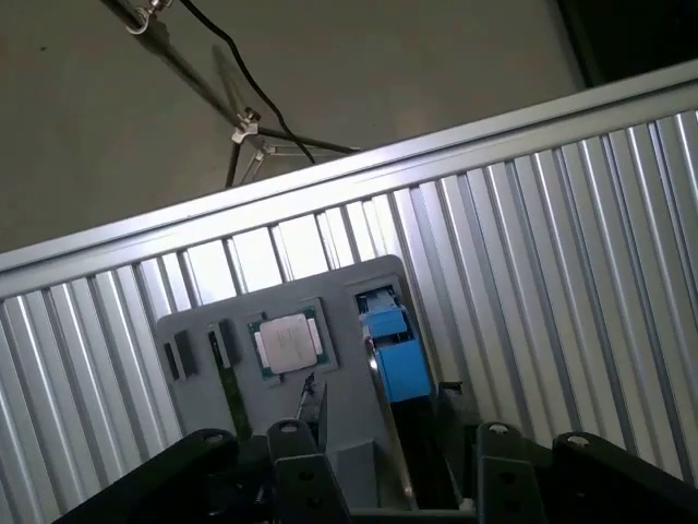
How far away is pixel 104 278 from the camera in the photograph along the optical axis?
13.99 inches

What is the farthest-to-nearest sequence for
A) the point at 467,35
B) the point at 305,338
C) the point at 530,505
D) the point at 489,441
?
the point at 467,35 → the point at 305,338 → the point at 489,441 → the point at 530,505

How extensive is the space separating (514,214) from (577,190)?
0.184 ft

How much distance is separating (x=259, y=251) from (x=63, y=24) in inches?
49.51

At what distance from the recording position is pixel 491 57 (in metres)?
1.15

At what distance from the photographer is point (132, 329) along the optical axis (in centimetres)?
35.6

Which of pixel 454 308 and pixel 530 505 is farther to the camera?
pixel 454 308

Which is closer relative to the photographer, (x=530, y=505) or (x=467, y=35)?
(x=530, y=505)

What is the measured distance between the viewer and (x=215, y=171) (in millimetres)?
1164

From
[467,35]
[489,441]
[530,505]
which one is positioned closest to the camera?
[530,505]

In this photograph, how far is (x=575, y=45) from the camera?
1115 mm

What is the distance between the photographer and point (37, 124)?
1.18 m

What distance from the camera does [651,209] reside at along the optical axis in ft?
1.16

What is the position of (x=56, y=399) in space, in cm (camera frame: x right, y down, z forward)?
(-24.5, 11.0, 35.9)

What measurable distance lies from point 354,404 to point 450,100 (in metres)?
1.01

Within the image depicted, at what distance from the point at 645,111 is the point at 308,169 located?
0.28 meters

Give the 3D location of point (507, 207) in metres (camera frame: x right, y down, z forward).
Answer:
(0.131, -0.049, 0.353)

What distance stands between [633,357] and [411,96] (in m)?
0.96

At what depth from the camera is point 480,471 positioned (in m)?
0.09

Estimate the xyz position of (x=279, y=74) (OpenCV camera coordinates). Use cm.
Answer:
(-18.4, -51.9, 115.6)

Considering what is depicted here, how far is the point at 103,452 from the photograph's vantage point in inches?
14.10

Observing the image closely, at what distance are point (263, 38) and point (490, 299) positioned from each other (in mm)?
1086
